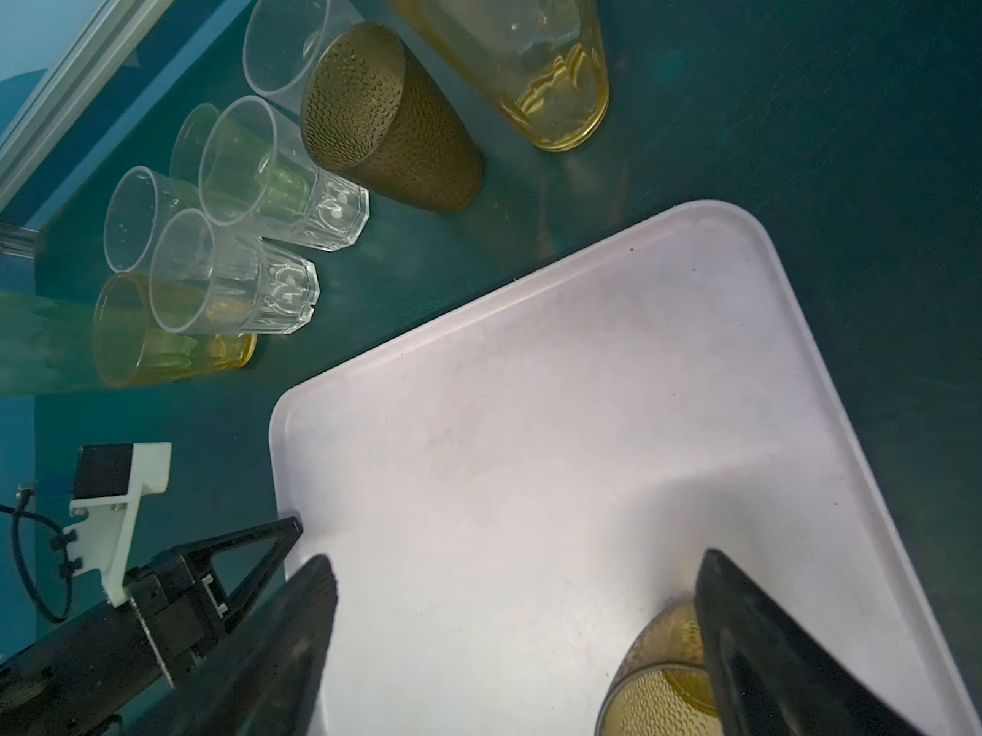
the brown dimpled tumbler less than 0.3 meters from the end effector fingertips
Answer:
yep
